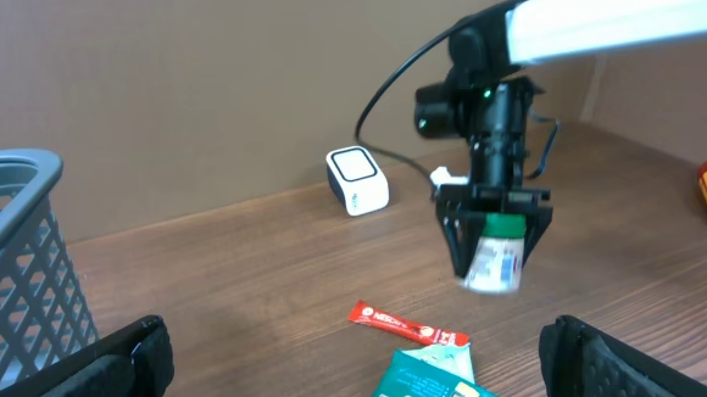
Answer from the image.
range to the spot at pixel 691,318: 508mm
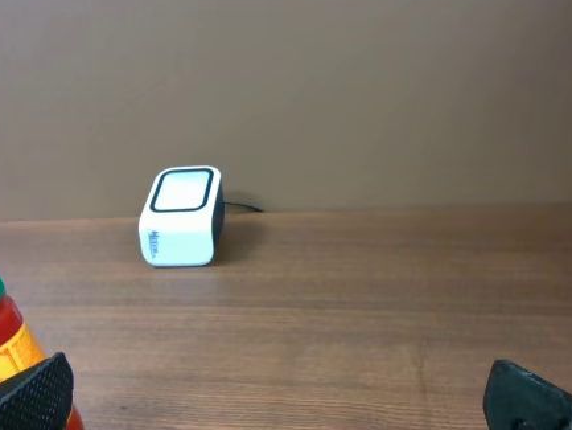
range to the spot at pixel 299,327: 397mm
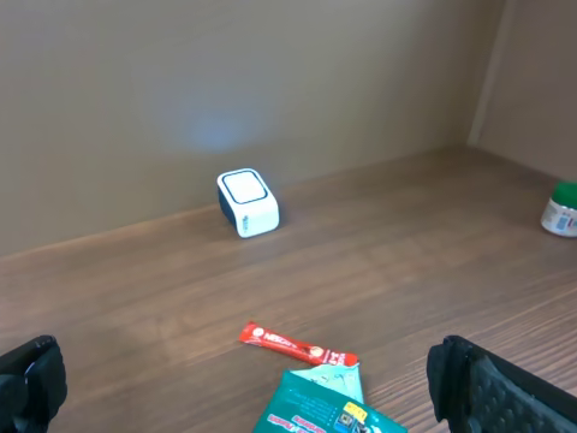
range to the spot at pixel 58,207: 679mm
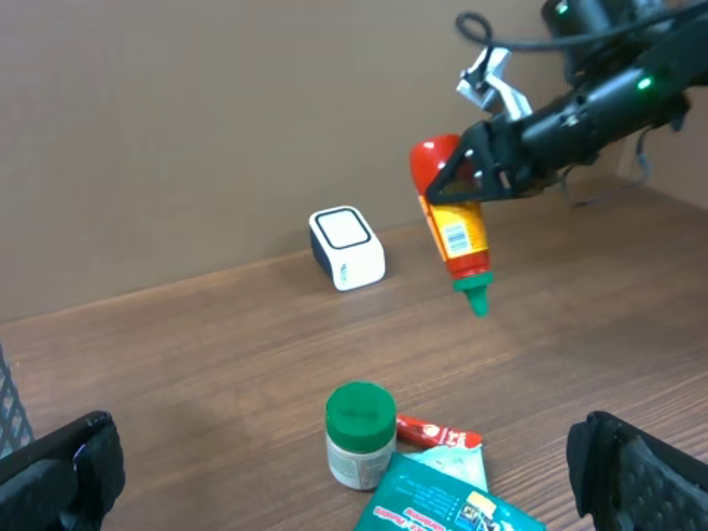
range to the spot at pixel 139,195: 690mm
